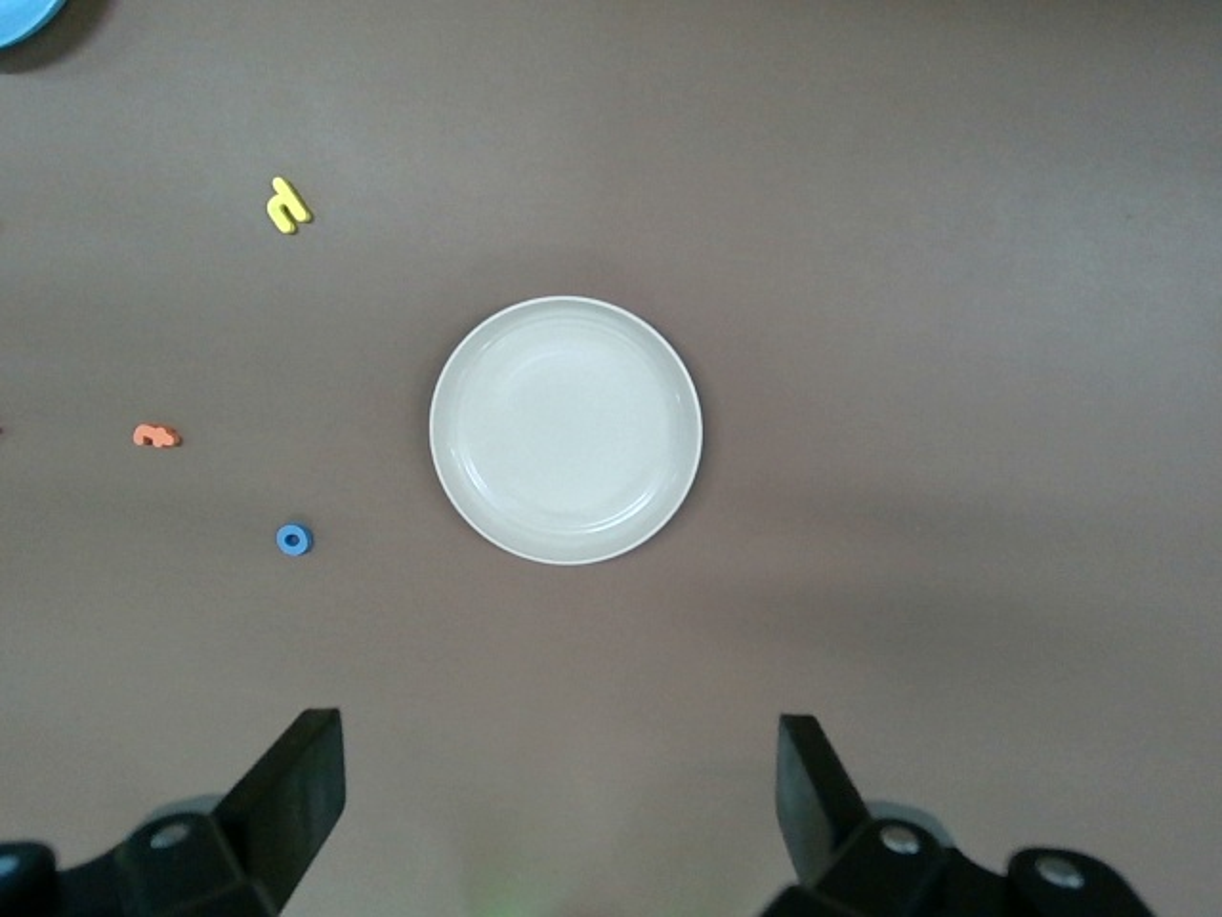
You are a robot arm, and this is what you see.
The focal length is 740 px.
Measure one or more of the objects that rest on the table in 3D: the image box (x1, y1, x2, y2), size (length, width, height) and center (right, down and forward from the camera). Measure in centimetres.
- white plate: [430, 296, 703, 564]; [19.4, 19.3, 2.0]; [-3.3, -1.9, 55.3] cm

